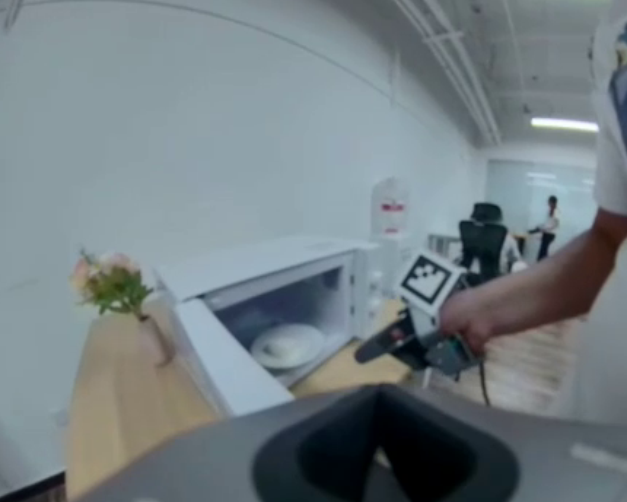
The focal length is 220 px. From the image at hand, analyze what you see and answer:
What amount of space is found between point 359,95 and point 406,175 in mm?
909

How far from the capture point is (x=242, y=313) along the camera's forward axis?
59.9 cm

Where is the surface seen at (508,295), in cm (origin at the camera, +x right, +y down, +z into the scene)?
(22.2, 4.8, 18.7)

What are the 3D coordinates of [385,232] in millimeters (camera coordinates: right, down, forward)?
(578, -157, 1728)

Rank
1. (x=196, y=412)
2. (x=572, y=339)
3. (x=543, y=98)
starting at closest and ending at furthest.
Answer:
(x=196, y=412) < (x=572, y=339) < (x=543, y=98)

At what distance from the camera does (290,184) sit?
1338mm

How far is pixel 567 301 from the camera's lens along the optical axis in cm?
14.2

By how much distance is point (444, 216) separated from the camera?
2797 millimetres

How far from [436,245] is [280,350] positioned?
291.9cm

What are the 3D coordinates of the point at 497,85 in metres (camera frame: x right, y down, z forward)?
(2.926, -3.076, 2.528)

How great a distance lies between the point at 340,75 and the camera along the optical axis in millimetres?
1398

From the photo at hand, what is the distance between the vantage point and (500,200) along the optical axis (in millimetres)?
3369

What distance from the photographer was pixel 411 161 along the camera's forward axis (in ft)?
6.825

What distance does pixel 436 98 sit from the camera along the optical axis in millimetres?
2259

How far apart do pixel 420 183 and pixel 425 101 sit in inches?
39.17

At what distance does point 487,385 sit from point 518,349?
24.08 inches

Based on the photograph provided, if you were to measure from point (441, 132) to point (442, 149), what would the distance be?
235mm

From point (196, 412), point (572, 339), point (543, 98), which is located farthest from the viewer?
point (543, 98)

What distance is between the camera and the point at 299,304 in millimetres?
593

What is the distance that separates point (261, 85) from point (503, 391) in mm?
2347

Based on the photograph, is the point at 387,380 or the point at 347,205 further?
the point at 347,205

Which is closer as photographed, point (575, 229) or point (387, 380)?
point (387, 380)
